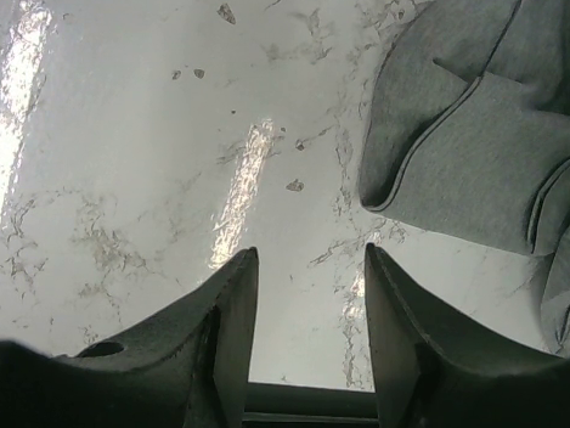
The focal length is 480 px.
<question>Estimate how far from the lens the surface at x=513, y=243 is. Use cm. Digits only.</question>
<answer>35.3</answer>
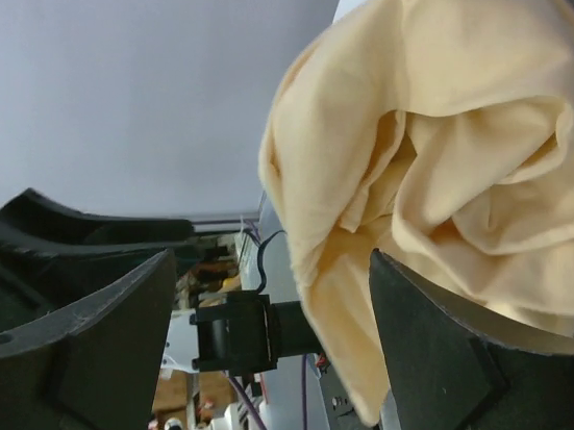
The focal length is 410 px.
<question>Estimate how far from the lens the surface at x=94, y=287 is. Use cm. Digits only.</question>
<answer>24.0</answer>
